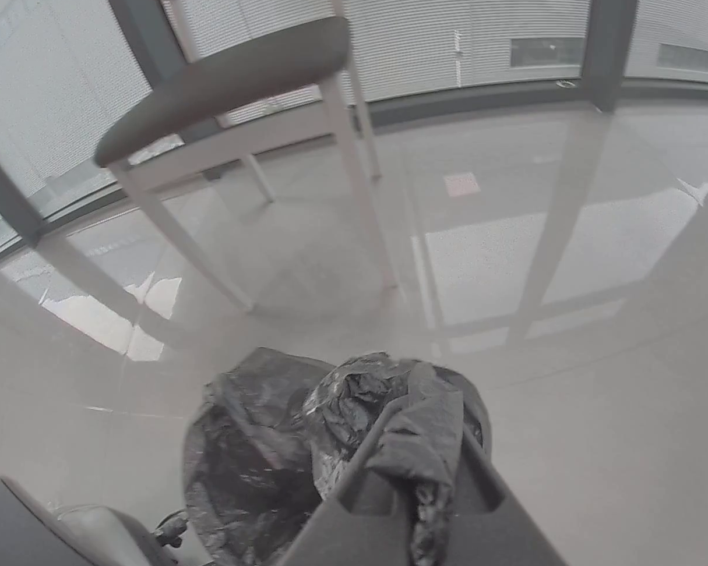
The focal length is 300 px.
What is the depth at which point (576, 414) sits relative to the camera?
1.262 ft

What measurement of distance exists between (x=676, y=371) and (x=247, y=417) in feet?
2.171

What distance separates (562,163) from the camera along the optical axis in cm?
66.4

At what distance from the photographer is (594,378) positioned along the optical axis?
39.9cm

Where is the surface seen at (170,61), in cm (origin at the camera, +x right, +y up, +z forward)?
(-61.7, 65.9, 74.5)

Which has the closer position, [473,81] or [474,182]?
[474,182]

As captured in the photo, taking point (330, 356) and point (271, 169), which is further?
point (271, 169)

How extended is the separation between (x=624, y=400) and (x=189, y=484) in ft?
1.993

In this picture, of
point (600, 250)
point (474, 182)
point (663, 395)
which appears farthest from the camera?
point (474, 182)

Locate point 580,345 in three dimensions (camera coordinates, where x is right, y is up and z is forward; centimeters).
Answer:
(38.9, -12.2, 43.6)

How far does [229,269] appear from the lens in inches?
30.63

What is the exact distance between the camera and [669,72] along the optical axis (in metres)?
0.631

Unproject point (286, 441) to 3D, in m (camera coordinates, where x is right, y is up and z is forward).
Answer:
(-0.068, -0.152, 0.282)

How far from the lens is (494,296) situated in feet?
1.760

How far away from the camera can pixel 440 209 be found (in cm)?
69.1

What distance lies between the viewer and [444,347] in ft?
1.699

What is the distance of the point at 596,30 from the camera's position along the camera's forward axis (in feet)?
1.913

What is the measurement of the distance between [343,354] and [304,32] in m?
0.553

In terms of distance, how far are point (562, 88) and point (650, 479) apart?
1168mm

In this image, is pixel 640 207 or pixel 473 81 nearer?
pixel 640 207

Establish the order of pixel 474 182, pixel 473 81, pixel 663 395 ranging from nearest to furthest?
pixel 663 395
pixel 474 182
pixel 473 81

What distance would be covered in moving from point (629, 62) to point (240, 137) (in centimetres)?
140.4

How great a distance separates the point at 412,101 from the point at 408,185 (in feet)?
1.271
